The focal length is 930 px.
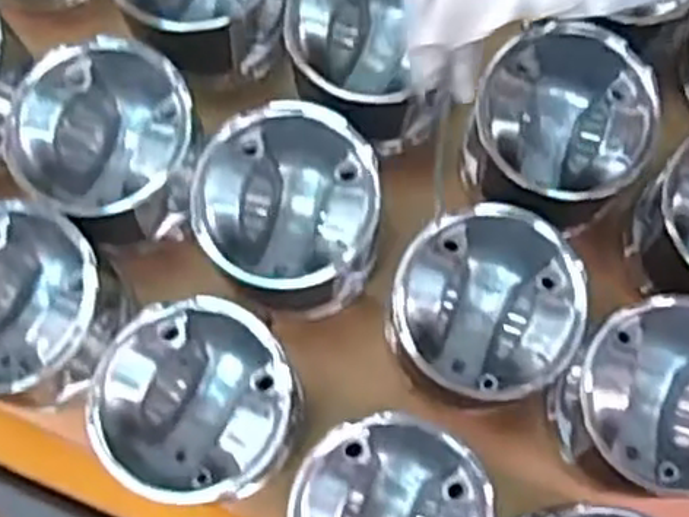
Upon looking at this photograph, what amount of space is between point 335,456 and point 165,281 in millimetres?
148

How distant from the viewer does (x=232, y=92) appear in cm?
55.5

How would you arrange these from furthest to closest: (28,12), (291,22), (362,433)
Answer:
(28,12) → (291,22) → (362,433)

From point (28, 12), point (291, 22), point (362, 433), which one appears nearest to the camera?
point (362, 433)

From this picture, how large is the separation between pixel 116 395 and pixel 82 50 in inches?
6.98

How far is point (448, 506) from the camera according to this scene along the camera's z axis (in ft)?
1.42

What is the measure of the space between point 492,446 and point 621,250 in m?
0.13

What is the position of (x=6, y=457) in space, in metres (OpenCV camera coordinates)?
(-0.184, 0.109, 0.514)

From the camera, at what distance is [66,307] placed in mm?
458

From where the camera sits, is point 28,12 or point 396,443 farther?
point 28,12

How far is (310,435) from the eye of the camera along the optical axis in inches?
19.55

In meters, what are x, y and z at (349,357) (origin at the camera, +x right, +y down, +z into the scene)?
(0.003, 0.055, 0.520)

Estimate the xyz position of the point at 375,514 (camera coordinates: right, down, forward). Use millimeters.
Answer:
(16, 130, 468)

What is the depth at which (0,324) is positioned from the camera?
0.49 metres

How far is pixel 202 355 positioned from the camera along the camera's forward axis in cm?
48.0

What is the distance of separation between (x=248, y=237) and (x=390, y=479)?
5.71 inches

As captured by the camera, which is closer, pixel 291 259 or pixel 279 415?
pixel 279 415

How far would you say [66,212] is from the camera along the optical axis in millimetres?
454

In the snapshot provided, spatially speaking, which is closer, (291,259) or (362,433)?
(362,433)

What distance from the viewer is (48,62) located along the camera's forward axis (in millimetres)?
483

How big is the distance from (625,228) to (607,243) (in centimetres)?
1.3

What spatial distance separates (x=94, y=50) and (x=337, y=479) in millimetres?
250

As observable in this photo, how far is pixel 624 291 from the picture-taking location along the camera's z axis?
521 mm
